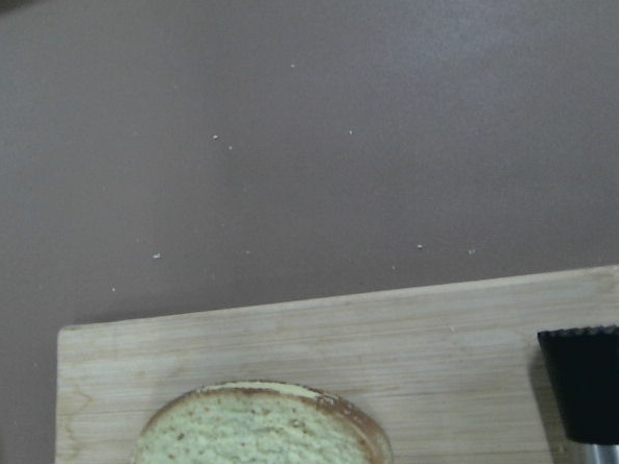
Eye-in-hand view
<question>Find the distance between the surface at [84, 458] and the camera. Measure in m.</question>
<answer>Looks like 0.217 meters.</answer>
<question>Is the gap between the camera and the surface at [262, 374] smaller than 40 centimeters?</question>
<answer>Yep.</answer>
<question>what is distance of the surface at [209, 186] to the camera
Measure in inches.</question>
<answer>Estimated at 9.9 inches.</answer>
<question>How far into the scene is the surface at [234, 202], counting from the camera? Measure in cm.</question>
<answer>The depth is 24.6 centimeters.</answer>
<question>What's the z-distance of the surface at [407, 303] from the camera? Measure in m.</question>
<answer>I'd estimate 0.196 meters.</answer>
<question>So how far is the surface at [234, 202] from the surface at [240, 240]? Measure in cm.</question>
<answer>It comes to 2.0 centimeters.</answer>
